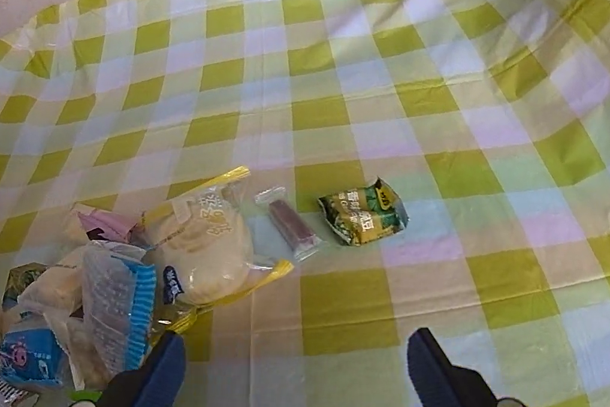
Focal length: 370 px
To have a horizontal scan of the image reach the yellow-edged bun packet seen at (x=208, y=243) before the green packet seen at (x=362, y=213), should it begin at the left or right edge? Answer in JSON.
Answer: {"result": "left"}
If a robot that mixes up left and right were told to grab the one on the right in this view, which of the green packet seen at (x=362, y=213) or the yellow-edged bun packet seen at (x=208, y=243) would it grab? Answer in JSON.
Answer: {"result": "the yellow-edged bun packet"}
